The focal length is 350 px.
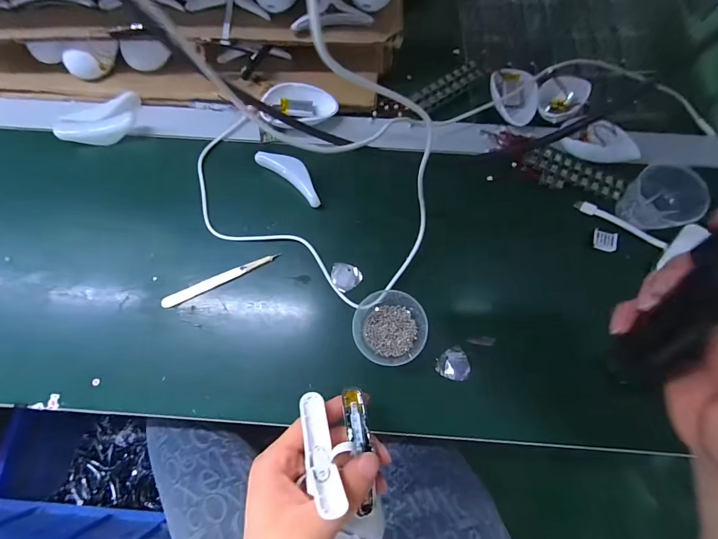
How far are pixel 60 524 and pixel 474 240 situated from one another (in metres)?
0.807

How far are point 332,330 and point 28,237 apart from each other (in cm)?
34.6

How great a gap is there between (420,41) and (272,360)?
2.478 ft

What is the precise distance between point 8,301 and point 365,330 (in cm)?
36.8

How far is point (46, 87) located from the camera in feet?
1.376

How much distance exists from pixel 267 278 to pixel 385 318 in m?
0.131

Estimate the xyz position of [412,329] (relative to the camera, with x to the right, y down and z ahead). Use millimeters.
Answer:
(50, 56, 329)

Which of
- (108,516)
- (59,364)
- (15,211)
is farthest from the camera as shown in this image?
(108,516)

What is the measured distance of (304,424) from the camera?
251 millimetres

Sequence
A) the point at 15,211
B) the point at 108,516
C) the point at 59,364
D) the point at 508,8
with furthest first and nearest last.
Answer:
the point at 108,516, the point at 508,8, the point at 15,211, the point at 59,364

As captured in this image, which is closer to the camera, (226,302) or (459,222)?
(226,302)

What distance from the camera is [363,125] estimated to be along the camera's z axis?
415 millimetres

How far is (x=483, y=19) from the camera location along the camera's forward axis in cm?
47.9

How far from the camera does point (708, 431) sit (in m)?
0.199

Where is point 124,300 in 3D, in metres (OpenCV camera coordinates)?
(-0.242, 0.032, 0.362)

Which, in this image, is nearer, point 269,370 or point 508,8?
point 269,370

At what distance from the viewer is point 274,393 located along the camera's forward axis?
0.342 meters

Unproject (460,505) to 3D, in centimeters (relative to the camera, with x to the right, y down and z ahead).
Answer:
(12.2, 28.5, 42.4)

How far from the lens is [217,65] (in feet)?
1.382

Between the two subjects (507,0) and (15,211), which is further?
(507,0)

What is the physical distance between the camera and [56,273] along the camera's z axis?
1.215 feet

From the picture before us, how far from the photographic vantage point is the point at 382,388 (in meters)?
0.323

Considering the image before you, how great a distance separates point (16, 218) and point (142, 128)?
0.550ft
